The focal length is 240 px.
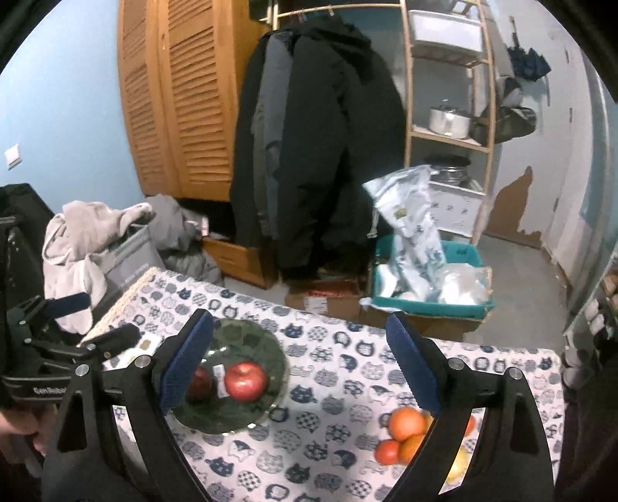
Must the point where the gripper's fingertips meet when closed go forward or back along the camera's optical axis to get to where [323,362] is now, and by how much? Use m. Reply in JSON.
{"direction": "forward", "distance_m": 0.257}

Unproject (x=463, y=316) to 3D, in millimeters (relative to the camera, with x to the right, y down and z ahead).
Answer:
(430, 174, 496)

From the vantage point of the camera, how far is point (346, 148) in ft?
1.864

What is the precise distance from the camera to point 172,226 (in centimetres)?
85.0

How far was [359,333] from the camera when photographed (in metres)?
0.437

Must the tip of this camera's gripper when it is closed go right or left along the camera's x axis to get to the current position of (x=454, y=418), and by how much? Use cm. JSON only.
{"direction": "right", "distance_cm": 4.4}

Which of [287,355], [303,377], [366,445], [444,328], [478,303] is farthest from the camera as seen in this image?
[444,328]

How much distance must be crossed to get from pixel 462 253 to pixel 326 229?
18.62 inches

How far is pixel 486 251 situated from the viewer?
1.192 m

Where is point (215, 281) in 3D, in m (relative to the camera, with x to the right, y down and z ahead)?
(-0.389, 0.149, 1.065)

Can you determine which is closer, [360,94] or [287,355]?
[287,355]

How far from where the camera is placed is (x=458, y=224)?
66.8 cm

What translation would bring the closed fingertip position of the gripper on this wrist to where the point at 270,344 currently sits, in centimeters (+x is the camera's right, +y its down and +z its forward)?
(-5.1, 13.5, 27.6)

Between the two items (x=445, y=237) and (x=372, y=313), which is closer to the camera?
(x=372, y=313)

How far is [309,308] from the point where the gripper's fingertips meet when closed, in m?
0.717

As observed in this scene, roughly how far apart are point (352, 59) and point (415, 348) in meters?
0.737

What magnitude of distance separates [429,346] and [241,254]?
3.149ft

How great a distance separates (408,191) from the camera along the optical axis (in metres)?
0.565

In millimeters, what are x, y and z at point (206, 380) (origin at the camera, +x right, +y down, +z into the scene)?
(-163, 231, 352)

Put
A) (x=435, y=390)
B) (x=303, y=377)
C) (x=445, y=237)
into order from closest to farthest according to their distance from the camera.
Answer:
(x=435, y=390) → (x=303, y=377) → (x=445, y=237)

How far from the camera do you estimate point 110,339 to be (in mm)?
115

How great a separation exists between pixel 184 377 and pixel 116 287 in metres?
0.680

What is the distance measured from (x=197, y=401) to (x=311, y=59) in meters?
0.806

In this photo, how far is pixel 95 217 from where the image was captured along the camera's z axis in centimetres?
57.5

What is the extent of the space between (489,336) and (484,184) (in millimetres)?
648

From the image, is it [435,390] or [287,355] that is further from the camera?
[287,355]

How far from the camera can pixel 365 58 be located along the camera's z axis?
1.749 feet
